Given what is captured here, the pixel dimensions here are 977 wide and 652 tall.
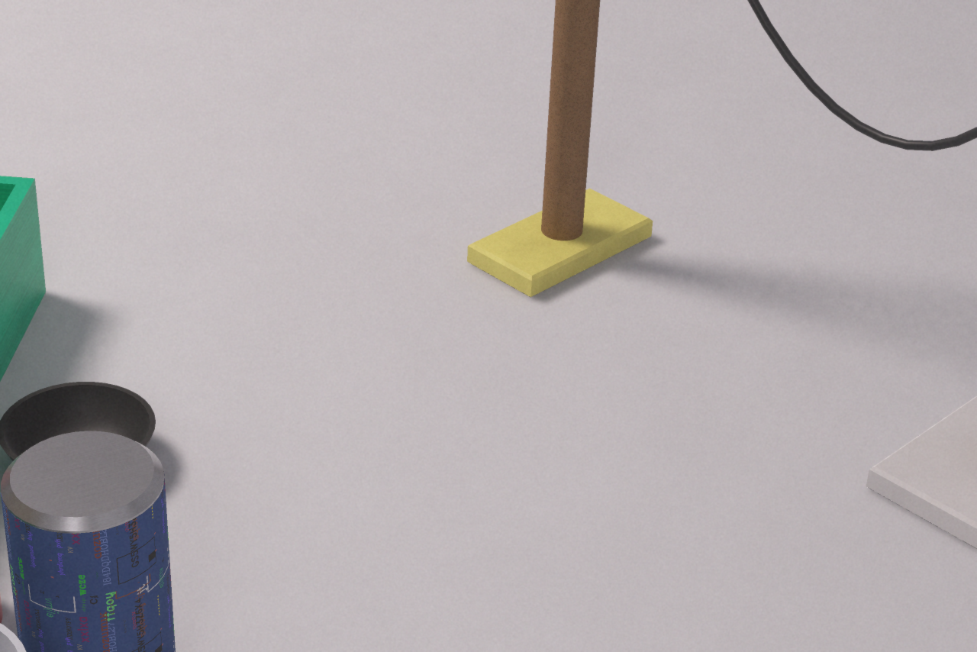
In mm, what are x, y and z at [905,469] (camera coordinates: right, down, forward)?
(214, 74, 1007)

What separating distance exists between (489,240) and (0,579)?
0.383 meters

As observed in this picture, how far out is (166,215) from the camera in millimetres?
1224

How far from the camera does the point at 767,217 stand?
1.253 metres

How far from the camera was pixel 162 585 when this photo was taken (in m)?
0.823

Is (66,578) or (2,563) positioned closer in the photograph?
(66,578)

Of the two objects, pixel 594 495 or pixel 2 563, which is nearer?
pixel 2 563

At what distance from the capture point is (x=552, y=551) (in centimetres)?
96.5

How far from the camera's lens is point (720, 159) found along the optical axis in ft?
4.315

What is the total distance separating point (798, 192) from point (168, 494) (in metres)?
0.496

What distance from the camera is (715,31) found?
4.884 ft

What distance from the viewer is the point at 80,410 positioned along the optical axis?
102.8cm

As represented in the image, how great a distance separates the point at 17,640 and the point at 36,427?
0.269 m

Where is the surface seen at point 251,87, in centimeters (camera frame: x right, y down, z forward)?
(-16.6, -16.7, 137.8)

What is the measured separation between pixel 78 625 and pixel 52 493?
0.057 metres

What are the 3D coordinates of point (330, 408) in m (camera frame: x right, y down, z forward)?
(-0.085, 0.045, 1.058)

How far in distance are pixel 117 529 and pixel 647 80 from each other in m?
0.728

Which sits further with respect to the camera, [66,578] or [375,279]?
[375,279]

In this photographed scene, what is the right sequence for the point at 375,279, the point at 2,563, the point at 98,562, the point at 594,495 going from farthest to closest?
the point at 375,279
the point at 594,495
the point at 2,563
the point at 98,562

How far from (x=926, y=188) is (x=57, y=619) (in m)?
0.706

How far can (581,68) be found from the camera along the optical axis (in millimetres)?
1126

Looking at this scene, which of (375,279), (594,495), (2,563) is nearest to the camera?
(2,563)

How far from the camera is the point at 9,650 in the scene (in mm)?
763
